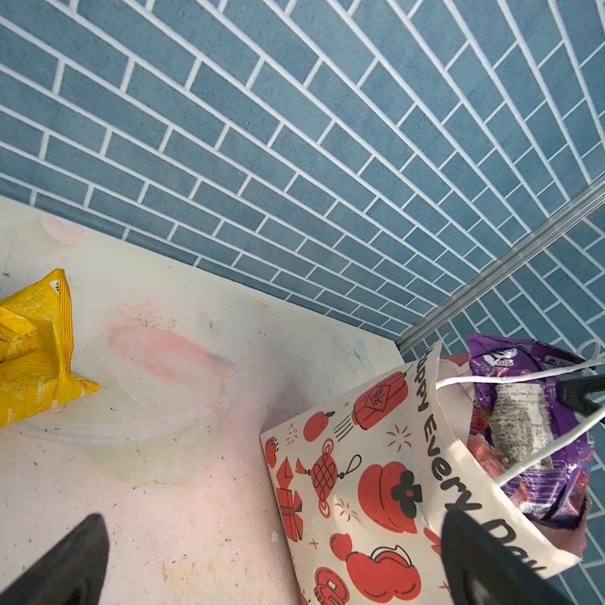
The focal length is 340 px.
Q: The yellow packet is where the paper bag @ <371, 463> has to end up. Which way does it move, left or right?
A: Left.
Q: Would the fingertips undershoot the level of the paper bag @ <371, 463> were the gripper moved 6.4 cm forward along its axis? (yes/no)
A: Yes.
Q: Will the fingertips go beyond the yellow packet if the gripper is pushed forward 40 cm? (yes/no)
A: Yes.
